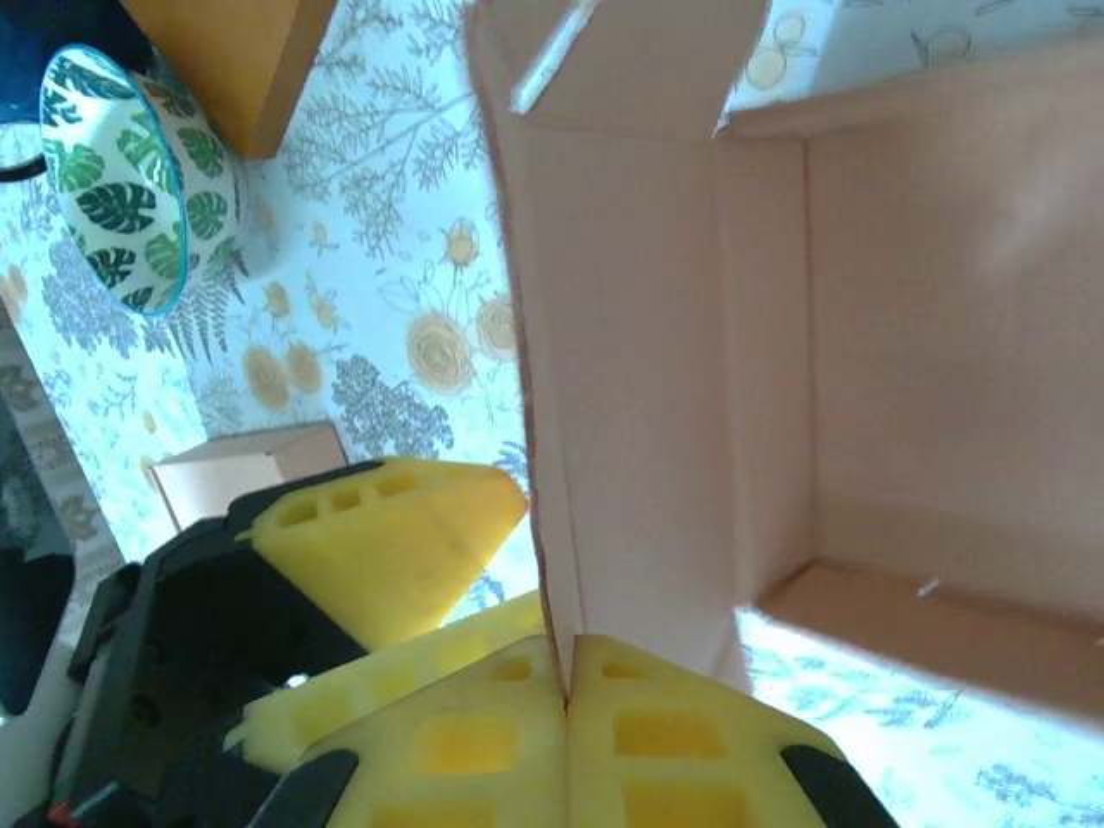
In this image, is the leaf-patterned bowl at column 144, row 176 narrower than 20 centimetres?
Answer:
yes
